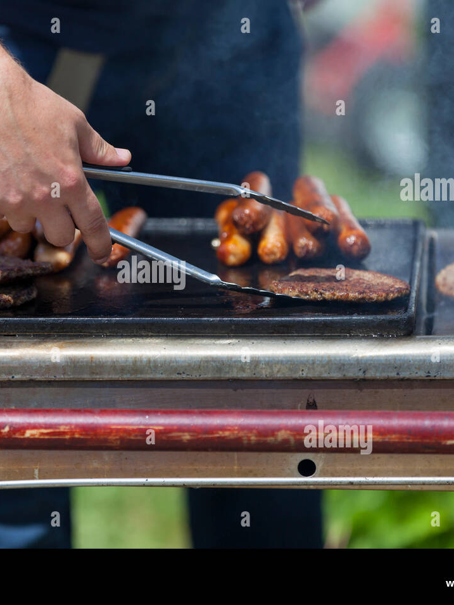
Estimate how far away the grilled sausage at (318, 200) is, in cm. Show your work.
Opposite edges: (300, 176), (328, 232)
Real size ≈ 19.8 cm
Size in pixels = sqrt((328 - 300)^2 + (232 - 176)^2) = 63 px
Focal length ≈ 780 px
Distance = focal length * real size / size in pixels = 780 * 19.8 / 63 = 245.1 cm
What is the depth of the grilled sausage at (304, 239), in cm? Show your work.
Opposite edges: (285, 213), (316, 257)
Real size ≈ 16.3 cm
Size in pixels = sqrt((316 - 285)^2 + (257 - 213)^2) = 54 px
Distance = focal length * real size / size in pixels = 780 * 16.3 / 54 = 235.4 cm
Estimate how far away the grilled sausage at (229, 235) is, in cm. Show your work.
Opposite edges: (220, 203), (238, 266)
Real size ≈ 19.5 cm
Size in pixels = sqrt((238 - 220)^2 + (266 - 203)^2) = 66 px
Distance = focal length * real size / size in pixels = 780 * 19.5 / 66 = 230.5 cm
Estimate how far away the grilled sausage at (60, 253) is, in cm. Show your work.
Opposite edges: (34, 250), (76, 250)
Real size ≈ 12.8 cm
Size in pixels = 76 - 34 = 42 px
Distance = focal length * real size / size in pixels = 780 * 12.8 / 42 = 237.7 cm
